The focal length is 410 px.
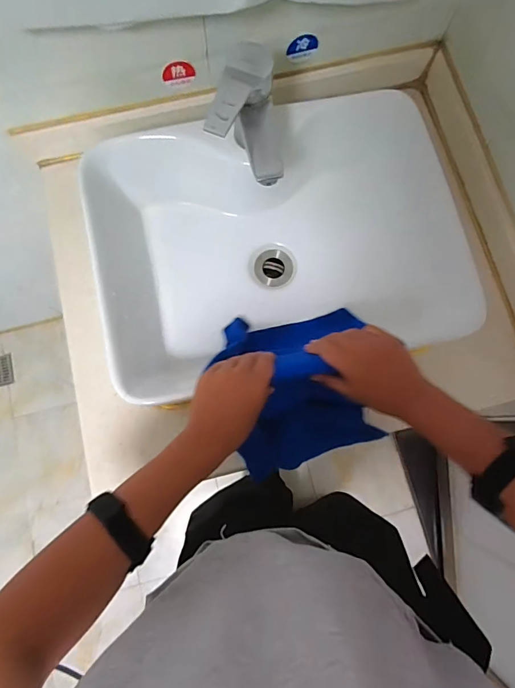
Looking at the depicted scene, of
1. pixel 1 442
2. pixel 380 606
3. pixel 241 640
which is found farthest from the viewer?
pixel 1 442

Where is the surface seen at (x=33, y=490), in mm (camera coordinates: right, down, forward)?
(-733, 479, 1338)

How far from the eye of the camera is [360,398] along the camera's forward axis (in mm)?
462

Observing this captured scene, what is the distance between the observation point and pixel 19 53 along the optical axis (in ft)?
1.680

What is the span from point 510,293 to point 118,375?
599mm

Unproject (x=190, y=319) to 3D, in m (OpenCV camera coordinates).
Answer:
(-0.102, -0.038, 0.623)

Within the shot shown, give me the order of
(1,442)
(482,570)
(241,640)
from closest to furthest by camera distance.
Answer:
(241,640)
(482,570)
(1,442)

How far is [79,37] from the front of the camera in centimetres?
52.2

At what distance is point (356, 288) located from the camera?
0.616m

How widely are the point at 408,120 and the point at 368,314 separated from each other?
0.269 meters

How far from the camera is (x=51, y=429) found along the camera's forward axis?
135.5 cm

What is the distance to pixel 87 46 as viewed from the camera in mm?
536

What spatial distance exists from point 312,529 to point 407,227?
1.736ft

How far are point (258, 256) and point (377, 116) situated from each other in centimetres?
25.3

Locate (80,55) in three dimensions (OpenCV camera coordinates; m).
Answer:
(-0.238, -0.386, 0.546)

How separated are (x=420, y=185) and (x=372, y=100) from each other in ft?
0.437

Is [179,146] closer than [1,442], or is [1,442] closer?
[179,146]

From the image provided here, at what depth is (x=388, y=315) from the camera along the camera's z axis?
589 millimetres

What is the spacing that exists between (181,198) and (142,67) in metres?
0.192

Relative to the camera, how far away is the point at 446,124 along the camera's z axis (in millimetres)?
723

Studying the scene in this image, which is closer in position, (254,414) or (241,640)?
(241,640)

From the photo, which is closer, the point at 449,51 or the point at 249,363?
the point at 249,363

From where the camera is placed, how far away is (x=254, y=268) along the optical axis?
639 millimetres
